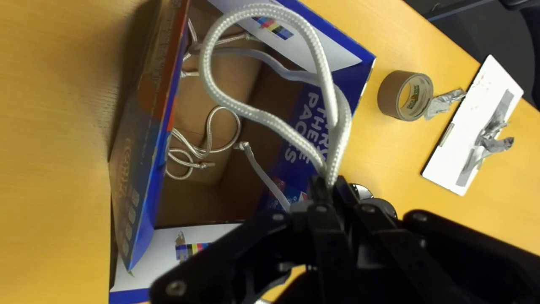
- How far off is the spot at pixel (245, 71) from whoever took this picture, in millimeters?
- 457 mm
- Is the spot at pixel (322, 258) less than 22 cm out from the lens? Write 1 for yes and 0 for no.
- 1
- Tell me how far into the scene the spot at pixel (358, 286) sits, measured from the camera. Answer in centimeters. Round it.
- 8 cm
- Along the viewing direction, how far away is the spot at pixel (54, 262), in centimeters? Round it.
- 44 cm
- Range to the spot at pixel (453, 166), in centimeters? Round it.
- 75 cm
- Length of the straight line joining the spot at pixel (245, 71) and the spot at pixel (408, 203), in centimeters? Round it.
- 51 cm
